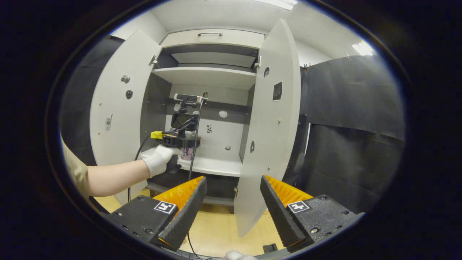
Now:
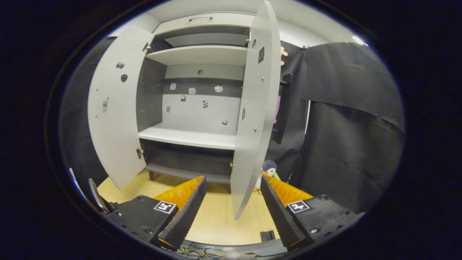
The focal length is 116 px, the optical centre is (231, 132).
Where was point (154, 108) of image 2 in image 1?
[157, 129]
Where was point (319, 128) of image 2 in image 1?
[319, 150]
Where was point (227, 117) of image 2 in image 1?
[230, 143]
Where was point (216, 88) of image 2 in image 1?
[220, 113]
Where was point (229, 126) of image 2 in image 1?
[232, 152]
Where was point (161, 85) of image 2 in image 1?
[166, 104]
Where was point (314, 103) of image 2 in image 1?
[315, 125]
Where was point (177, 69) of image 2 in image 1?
[181, 89]
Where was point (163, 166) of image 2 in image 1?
[165, 188]
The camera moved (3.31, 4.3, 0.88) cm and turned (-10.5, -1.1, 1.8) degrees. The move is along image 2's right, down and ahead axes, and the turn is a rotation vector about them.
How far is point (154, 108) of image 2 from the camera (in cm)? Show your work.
Match in image 1: (157, 129)
Lens distortion: too large to triangulate
Depth ≈ 54.0 cm
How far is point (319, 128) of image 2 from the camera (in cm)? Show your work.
Match in image 1: (319, 150)
Lens distortion: too large to triangulate
Depth ≈ 75.7 cm
